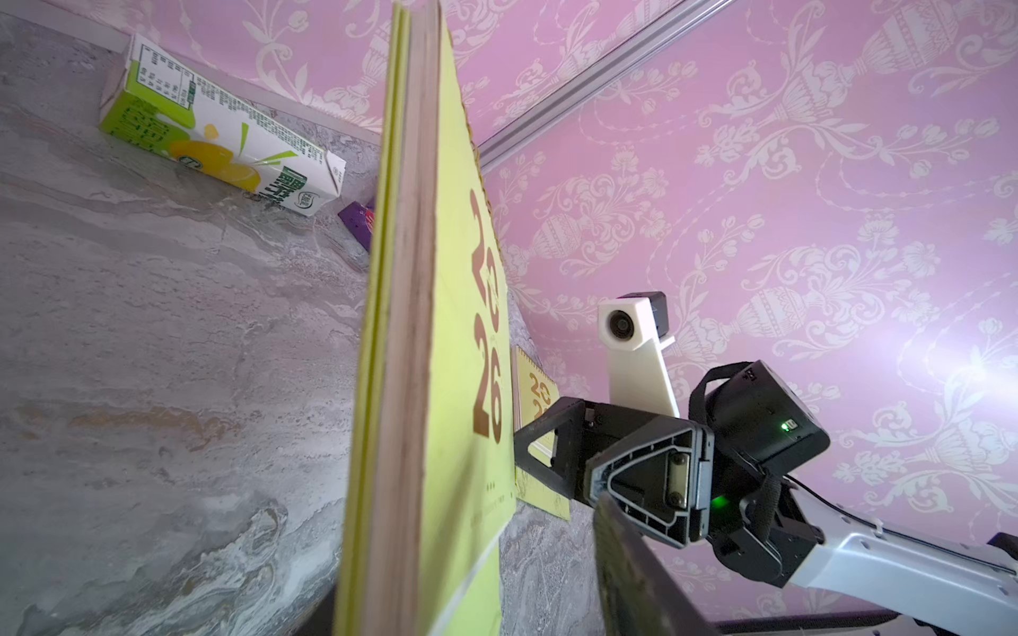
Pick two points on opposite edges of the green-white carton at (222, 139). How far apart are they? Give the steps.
Actual size ≈ 5.5 cm
Endpoints: (204, 172), (245, 101)
Size in the image = √((245 − 204)² + (172 − 101)²) = 82 px
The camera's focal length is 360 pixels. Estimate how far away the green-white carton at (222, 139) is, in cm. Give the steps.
Depth = focal length × actual size / size in the image = 360 × 5.5 / 82 = 24.1 cm
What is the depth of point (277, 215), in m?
0.300
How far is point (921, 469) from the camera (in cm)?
56.9
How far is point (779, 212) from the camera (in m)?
0.585
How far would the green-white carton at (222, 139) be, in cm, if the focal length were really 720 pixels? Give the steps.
Depth = focal length × actual size / size in the image = 720 × 5.5 / 82 = 48.3 cm
